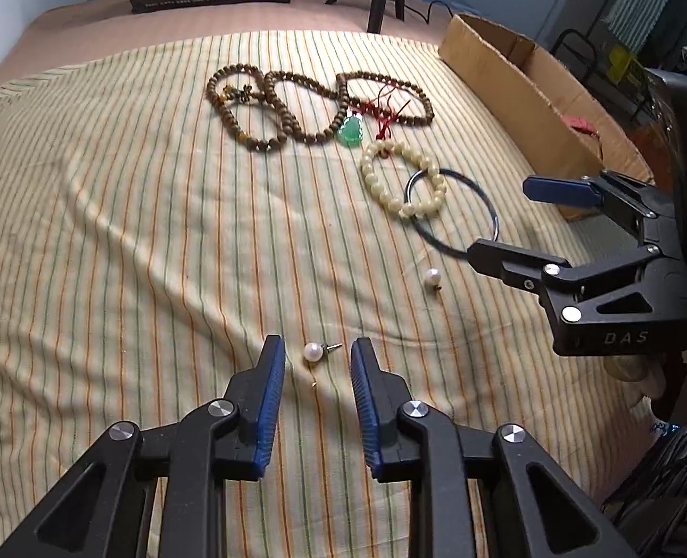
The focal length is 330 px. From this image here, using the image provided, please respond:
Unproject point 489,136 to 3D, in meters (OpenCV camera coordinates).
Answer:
(0.135, -0.126, 0.257)

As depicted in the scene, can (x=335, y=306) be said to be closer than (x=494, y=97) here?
Yes

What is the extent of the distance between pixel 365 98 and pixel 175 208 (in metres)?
0.172

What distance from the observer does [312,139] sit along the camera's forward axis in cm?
20.0

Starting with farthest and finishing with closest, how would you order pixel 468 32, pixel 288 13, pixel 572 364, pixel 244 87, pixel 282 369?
pixel 288 13 > pixel 468 32 > pixel 244 87 > pixel 572 364 > pixel 282 369

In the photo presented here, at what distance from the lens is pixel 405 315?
166mm

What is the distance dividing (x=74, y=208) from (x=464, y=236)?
9.53 inches

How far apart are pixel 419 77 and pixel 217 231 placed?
0.843 feet

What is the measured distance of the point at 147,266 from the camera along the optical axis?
14.2cm

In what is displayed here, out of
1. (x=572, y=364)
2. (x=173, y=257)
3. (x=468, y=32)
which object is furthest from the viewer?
(x=468, y=32)

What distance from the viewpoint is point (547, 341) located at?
0.180 m

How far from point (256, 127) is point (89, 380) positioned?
0.184 m

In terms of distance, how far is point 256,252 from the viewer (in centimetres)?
16.2

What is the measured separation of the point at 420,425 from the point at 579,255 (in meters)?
0.239

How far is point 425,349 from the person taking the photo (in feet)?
0.525

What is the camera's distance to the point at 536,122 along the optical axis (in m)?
0.228

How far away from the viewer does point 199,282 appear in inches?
5.86

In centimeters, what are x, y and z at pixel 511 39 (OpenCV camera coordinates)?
(23.9, -31.7, 31.3)

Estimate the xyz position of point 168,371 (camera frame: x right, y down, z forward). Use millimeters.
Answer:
(-78, 43, 129)

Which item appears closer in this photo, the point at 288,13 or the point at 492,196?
the point at 492,196

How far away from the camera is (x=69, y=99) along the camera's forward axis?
175 mm

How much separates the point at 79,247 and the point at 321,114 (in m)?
0.185

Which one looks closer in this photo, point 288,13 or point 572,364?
point 572,364
